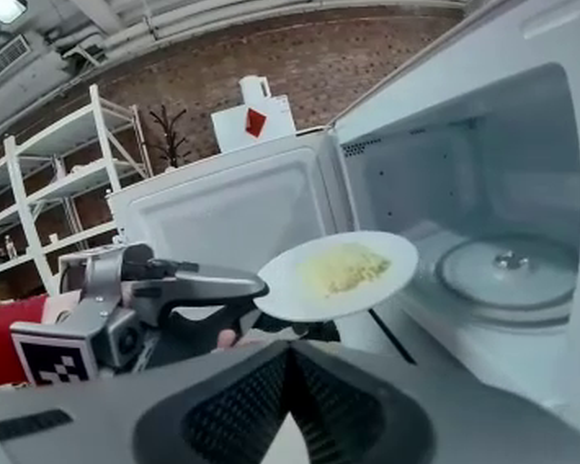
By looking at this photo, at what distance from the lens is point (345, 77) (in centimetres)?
193.7

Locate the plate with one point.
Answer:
[339, 273]

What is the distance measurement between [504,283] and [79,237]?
211.8 centimetres

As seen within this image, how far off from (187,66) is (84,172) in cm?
124.6

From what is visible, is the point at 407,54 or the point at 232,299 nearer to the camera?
the point at 232,299

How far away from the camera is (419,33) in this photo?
188.1cm

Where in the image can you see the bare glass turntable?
[510,273]

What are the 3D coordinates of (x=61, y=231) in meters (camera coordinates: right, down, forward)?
(-2.205, 0.015, 1.867)

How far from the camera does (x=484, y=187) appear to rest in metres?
0.340

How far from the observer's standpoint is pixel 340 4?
1726mm

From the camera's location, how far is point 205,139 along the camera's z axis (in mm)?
1941

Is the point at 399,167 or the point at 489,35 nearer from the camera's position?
the point at 489,35

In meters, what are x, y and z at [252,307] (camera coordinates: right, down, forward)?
(-0.030, 0.060, 0.189)

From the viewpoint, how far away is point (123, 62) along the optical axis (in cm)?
171.7

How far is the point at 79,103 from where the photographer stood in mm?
1736

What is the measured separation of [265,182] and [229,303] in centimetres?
18.3

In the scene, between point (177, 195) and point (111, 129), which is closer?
point (177, 195)

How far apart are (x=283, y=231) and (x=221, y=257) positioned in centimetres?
9.6

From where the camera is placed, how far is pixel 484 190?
0.341m
